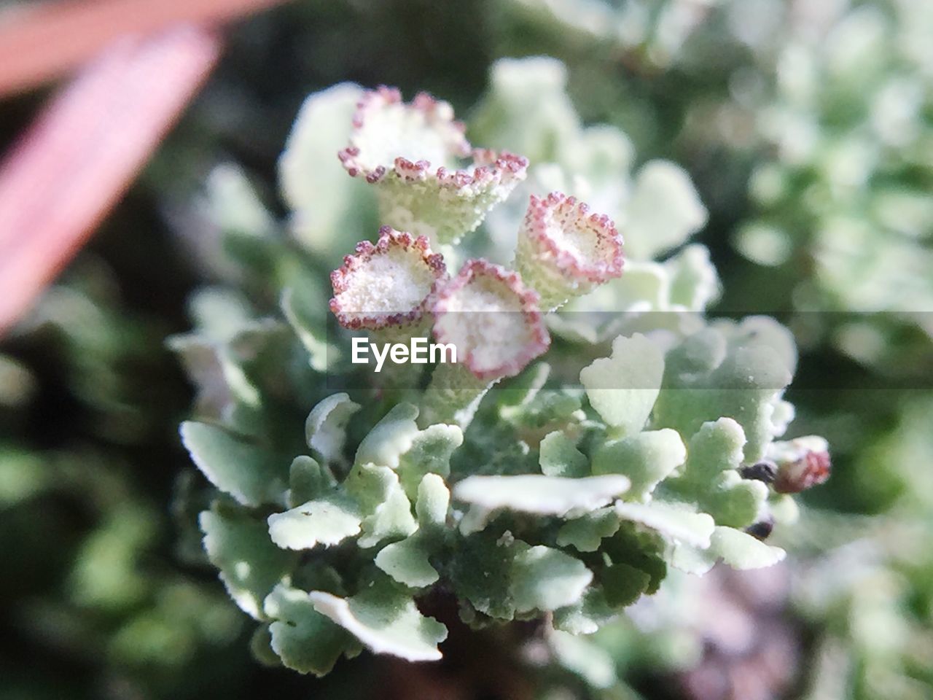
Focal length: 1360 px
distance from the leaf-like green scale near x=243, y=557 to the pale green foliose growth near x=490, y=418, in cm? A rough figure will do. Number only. 1
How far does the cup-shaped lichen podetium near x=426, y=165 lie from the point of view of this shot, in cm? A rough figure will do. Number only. 5
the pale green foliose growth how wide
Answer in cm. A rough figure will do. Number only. 2
